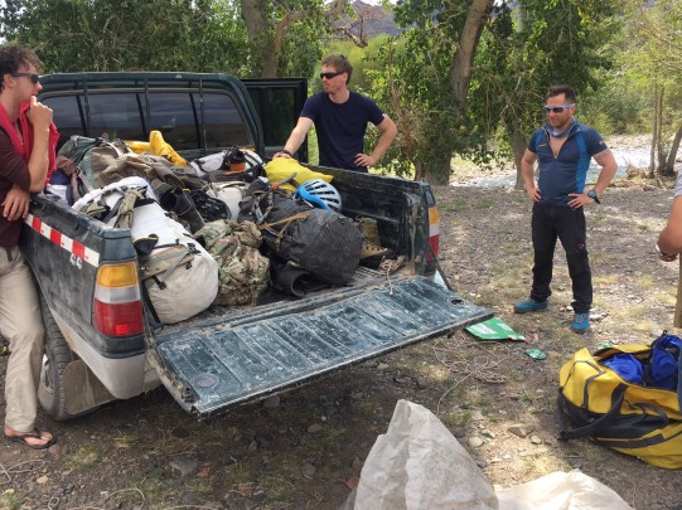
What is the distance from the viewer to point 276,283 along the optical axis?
3.44 metres

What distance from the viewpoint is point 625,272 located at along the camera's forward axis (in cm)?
631

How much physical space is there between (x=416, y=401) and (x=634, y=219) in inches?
248

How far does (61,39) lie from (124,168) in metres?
8.95

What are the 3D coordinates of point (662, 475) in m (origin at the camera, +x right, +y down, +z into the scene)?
(1.62, 1.11, 3.11)

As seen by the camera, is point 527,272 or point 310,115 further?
point 527,272

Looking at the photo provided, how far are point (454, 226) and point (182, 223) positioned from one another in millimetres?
5678

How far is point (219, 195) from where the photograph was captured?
152 inches

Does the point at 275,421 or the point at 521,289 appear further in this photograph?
the point at 521,289

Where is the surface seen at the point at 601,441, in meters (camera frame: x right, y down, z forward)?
(1.41, 1.01, 3.34)

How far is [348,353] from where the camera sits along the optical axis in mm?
2838

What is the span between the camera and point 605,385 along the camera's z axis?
128 inches

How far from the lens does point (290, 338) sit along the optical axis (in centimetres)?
294

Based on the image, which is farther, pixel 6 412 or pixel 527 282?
pixel 527 282

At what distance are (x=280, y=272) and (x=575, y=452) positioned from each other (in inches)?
73.2

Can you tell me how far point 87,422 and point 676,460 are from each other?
3.20m

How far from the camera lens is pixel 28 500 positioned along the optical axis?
297 cm

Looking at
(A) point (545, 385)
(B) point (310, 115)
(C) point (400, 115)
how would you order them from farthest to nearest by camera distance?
1. (C) point (400, 115)
2. (B) point (310, 115)
3. (A) point (545, 385)

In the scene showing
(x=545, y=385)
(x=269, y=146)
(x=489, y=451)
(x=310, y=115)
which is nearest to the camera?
(x=489, y=451)

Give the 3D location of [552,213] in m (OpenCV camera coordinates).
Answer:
(1.63, -0.32, 4.77)

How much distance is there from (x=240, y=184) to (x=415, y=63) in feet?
31.8

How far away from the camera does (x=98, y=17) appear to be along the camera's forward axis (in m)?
11.2

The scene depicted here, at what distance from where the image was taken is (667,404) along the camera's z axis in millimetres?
3199
